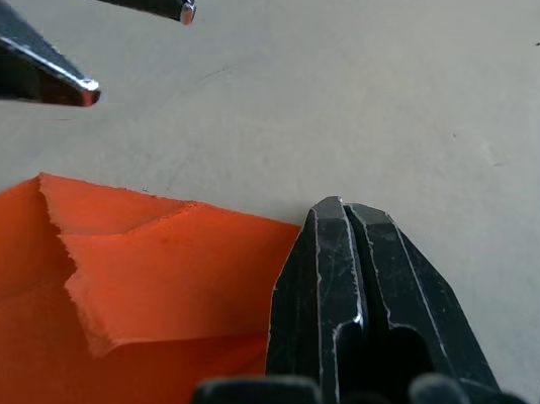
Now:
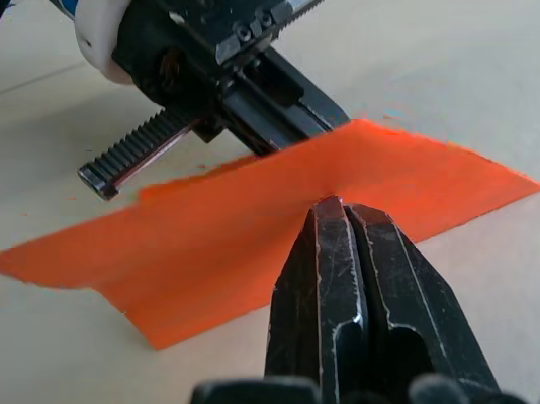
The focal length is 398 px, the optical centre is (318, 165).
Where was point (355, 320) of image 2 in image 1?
on the gripper
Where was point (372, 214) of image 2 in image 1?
on the gripper
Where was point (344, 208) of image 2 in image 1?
on the gripper
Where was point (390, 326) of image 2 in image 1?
on the gripper
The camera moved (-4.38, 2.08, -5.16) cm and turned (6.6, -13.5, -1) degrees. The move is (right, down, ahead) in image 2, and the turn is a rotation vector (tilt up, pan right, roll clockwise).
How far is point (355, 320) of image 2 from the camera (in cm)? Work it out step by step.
Same point in image 1: it moves with the camera, so can't triangulate
Estimated depth ≈ 5.7 cm
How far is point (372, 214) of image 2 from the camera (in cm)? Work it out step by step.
Same point in image 1: it moves with the camera, so can't triangulate
Estimated depth ≈ 8.4 cm
